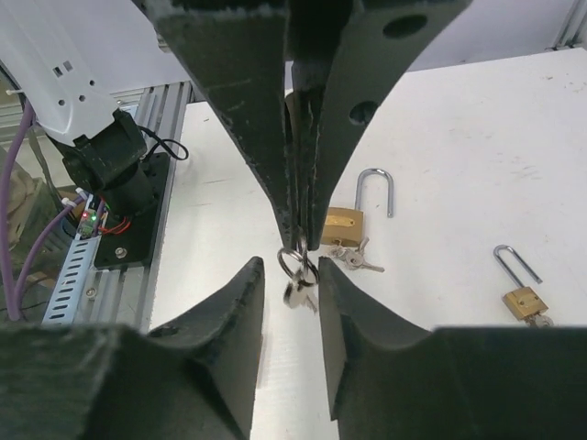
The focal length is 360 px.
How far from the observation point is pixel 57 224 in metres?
0.47

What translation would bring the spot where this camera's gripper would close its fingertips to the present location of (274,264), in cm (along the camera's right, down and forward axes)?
(-2.2, 3.0, 25.9)

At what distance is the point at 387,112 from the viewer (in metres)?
0.56

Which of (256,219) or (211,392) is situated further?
(256,219)

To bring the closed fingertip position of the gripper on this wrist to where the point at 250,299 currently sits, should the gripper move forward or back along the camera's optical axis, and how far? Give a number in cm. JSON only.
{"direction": "back", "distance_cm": 5.1}

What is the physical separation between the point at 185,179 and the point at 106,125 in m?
0.16

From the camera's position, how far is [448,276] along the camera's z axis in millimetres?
377

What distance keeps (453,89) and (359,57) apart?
1.967ft

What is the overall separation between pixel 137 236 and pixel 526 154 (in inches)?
20.61

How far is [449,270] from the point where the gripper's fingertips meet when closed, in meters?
0.29

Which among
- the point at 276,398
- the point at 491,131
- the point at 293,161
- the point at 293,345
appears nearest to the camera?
the point at 293,161

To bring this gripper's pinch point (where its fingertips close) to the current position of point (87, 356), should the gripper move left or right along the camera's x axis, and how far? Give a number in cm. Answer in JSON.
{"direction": "left", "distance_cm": 1.8}

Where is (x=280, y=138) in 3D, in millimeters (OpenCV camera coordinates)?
(-4, -23, 98)

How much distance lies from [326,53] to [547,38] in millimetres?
852

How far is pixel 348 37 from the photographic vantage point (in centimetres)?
6.6

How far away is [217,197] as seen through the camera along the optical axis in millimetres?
484

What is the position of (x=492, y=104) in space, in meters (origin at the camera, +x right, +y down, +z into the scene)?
(0.306, -0.183, 0.549)

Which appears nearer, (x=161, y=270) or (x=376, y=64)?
(x=376, y=64)

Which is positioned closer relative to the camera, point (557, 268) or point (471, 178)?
point (557, 268)

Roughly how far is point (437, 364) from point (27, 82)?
1.302 feet

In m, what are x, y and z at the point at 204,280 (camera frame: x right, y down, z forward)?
(-0.102, 0.065, 0.405)

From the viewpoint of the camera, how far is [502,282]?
0.37 metres

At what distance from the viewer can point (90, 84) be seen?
34.0 centimetres

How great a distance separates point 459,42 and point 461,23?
36mm

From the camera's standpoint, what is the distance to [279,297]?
0.38 metres

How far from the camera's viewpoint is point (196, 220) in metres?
0.46

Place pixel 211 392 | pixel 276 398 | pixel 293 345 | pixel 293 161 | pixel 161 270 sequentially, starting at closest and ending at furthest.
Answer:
pixel 211 392 < pixel 293 161 < pixel 276 398 < pixel 293 345 < pixel 161 270
